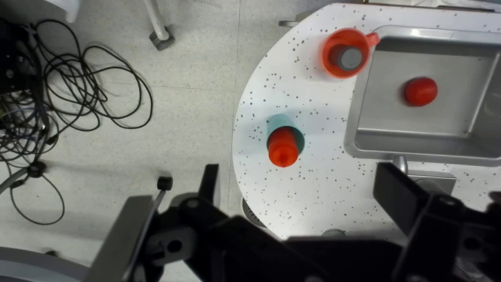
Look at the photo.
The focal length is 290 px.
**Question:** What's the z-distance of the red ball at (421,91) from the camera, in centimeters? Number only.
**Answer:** 43.3

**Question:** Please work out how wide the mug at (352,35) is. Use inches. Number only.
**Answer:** 2.2

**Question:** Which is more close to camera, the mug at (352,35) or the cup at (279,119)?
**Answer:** mug

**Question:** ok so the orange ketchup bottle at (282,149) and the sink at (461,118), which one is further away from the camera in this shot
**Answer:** sink

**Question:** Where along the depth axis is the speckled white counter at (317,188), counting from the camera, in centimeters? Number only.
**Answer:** 45.6

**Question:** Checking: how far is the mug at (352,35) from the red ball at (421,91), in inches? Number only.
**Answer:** 7.0

